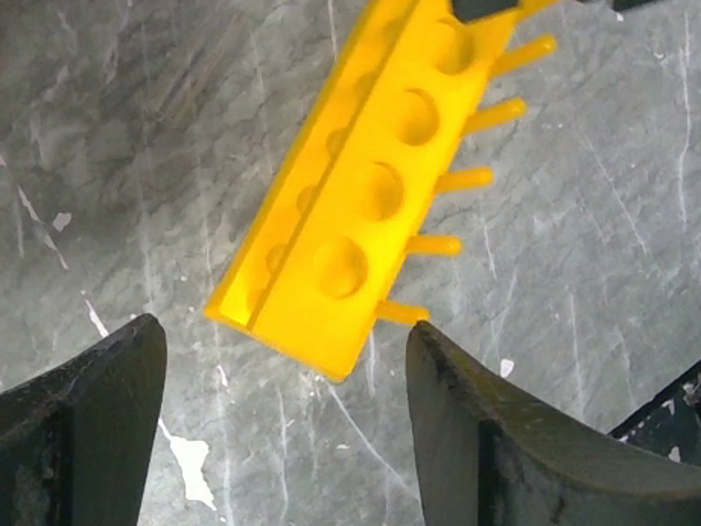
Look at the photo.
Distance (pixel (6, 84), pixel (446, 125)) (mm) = 191
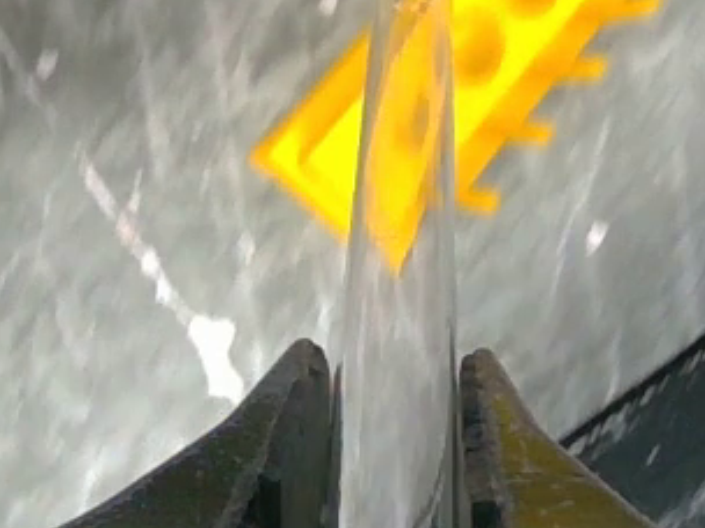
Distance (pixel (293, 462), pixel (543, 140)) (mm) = 360
